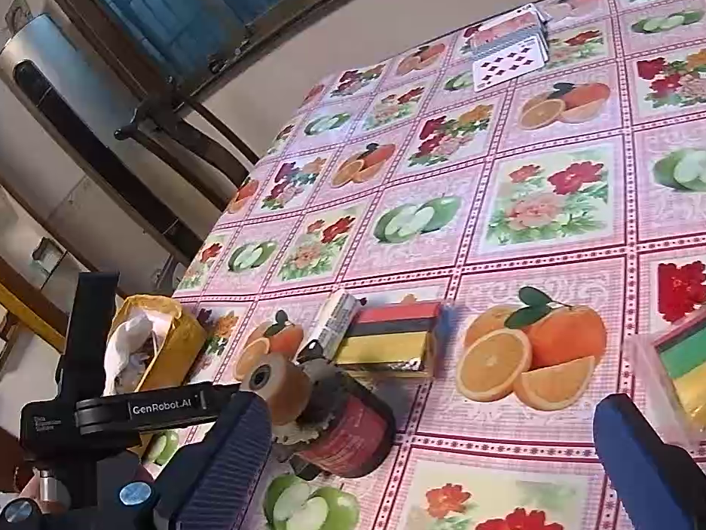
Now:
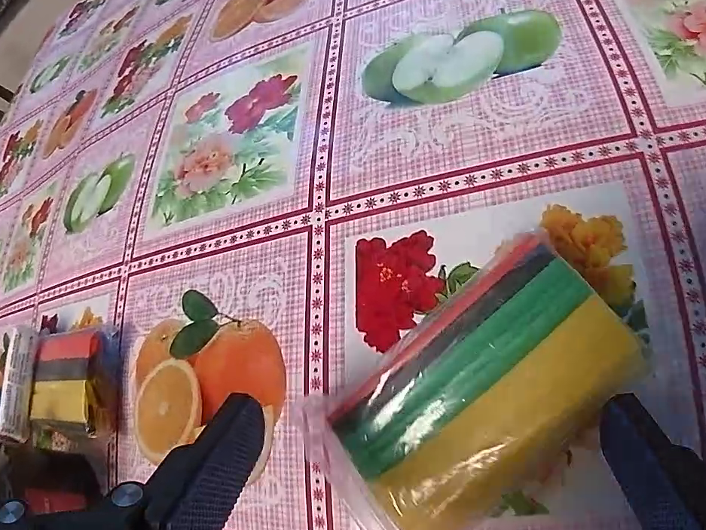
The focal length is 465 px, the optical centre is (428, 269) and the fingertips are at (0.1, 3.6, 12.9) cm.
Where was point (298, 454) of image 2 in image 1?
[612, 383]
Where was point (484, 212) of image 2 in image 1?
out of view
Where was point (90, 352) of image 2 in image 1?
[434, 315]
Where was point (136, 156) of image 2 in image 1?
[461, 197]
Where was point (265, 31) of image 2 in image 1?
[570, 129]
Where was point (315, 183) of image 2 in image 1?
[628, 230]
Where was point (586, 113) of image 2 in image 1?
out of view
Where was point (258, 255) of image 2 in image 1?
[586, 268]
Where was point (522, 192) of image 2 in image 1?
out of view
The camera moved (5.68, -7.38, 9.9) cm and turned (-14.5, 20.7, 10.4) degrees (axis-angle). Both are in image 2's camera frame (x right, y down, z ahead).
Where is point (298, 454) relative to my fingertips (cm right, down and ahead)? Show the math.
In image 1: (612, 383)
Lens distortion: large, but it has little effect on this depth
Without the rotation = (612, 383) rotated by (14.5, -20.7, -10.4) degrees = (439, 242)
Shift in y = 242 - 454 = -212 px
Pixels from centre = 242 - 269 = -27 px
Depth = (focal length · move down - pixels from centre · move ahead) / shift = (465 · (-7.38) - (-27) · 9.9) / (-212) = (-3431.7 - (-267.3)) / (-212) = -3164.4 / (-212) = 14.9 cm
Right of the camera ≈ -4.5 cm
Down from the camera ≈ 6.5 cm
From the fingertips = (right, down, depth) - fingertips = (-4.5, 6.5, 14.9) - (0.1, 3.6, 12.9) = (-4.6, 2.9, 2.0) cm
Would the fingertips close on that exact spot? no
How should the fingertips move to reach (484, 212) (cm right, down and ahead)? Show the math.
In image 1: out of view, so can't triangulate
Estimated depth ≈ 15.3 cm
Right of the camera = (x - centre x) · depth / focal length = (484 - 428) · 15.3 / 465 = 1.8 cm
Down from the camera = (y - centre y) · depth / focal length = (212 - 269) · 15.3 / 465 = -1.9 cm
From the fingertips = (right, down, depth) - fingertips = (1.8, -1.9, 15.3) - (0.1, 3.6, 12.9) = (1.7, -5.5, 2.4) cm
Would the fingertips close on that exact spot? no
